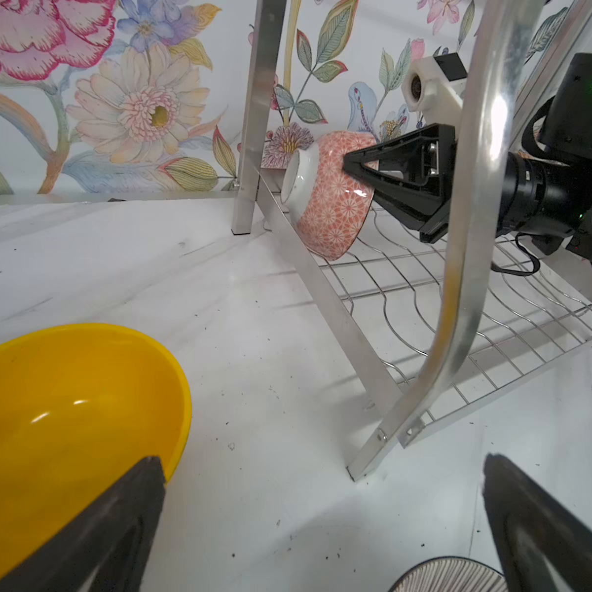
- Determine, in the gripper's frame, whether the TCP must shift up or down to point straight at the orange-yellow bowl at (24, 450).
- down
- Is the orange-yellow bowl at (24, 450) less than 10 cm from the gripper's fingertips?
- no
